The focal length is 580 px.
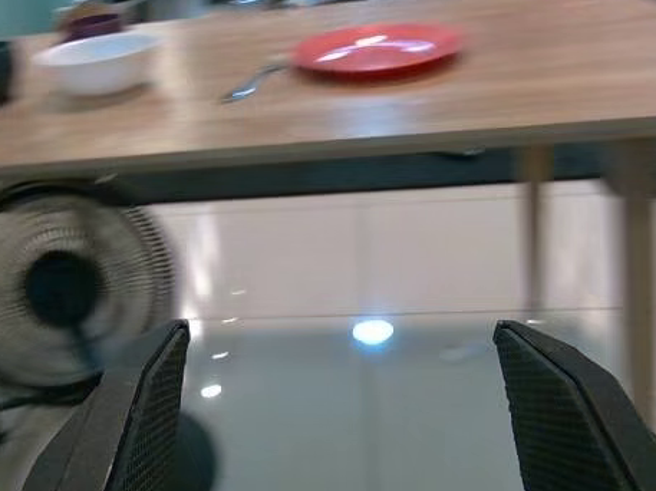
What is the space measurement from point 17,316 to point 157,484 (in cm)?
76.7

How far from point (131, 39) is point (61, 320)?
1.241 ft

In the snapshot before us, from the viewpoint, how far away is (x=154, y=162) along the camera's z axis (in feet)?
1.683

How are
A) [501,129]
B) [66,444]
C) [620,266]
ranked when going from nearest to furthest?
[66,444]
[501,129]
[620,266]

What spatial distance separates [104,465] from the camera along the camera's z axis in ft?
0.215

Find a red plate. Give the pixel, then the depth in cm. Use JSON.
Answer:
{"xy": [376, 50], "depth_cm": 70.5}

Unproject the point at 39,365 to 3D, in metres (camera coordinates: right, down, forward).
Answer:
(-0.380, 0.158, 0.729)

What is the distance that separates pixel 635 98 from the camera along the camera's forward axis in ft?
1.688

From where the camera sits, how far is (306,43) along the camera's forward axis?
71.5 centimetres

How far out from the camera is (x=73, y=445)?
0.069 metres

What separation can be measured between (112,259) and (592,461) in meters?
0.744

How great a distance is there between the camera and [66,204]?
739 millimetres

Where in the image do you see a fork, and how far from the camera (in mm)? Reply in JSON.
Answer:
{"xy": [254, 79], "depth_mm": 677}

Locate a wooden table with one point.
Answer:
(539, 83)

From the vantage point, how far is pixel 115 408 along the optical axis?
0.074m

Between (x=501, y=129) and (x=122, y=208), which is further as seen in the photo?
(x=122, y=208)

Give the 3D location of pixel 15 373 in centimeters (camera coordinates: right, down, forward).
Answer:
(-41.2, 16.9, 72.5)

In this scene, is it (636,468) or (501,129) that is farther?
(501,129)

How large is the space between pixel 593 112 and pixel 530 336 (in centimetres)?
45.1

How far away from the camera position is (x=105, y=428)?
0.071m

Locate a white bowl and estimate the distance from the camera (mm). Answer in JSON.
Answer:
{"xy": [98, 62], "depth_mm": 653}
